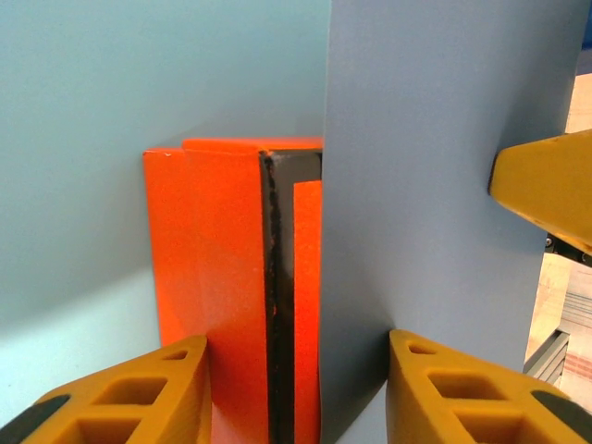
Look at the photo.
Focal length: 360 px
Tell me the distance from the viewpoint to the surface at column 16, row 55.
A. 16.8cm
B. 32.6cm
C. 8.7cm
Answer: C
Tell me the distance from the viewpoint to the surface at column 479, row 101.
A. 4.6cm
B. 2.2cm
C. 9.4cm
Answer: C
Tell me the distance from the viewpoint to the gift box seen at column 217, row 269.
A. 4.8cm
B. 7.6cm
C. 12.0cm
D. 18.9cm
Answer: B
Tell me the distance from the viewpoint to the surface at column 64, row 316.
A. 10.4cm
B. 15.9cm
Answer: A
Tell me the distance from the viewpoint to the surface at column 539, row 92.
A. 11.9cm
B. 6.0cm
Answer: A
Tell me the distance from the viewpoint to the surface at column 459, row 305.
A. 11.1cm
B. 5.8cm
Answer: A
